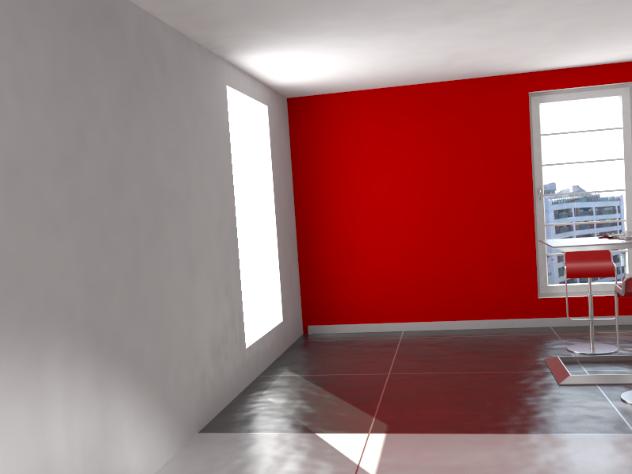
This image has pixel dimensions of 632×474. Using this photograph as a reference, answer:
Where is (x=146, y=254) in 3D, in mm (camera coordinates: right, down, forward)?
(-943, 99, 3872)

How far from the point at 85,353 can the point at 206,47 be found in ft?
8.93

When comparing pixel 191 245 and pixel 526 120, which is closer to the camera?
pixel 191 245

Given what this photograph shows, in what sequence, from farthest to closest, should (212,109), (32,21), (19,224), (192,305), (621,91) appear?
1. (621,91)
2. (212,109)
3. (192,305)
4. (32,21)
5. (19,224)

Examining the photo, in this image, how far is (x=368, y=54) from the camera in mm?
5771

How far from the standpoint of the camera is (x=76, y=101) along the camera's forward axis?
323cm

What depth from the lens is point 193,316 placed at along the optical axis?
452cm

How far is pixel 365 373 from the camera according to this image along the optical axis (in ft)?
19.0

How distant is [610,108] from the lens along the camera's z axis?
7228 mm

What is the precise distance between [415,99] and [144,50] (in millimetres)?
3985

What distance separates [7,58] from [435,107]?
533 cm

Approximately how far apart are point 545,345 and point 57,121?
4881mm

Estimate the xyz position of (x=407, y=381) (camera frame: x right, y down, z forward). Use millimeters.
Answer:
(705, 1122, 5450)

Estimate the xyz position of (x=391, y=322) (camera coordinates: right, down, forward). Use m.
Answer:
(0.81, 0.92, 7.62)

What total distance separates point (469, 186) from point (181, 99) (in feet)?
12.4

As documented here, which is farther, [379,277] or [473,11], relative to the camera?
[379,277]

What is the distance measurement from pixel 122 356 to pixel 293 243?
13.6ft

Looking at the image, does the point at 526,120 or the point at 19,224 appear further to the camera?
the point at 526,120

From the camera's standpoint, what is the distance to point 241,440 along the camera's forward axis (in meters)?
4.27

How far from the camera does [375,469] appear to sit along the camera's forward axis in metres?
3.68

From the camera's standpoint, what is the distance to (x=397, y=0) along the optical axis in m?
4.30

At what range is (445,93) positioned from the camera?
7.39 m

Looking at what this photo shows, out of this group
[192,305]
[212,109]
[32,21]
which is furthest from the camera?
[212,109]
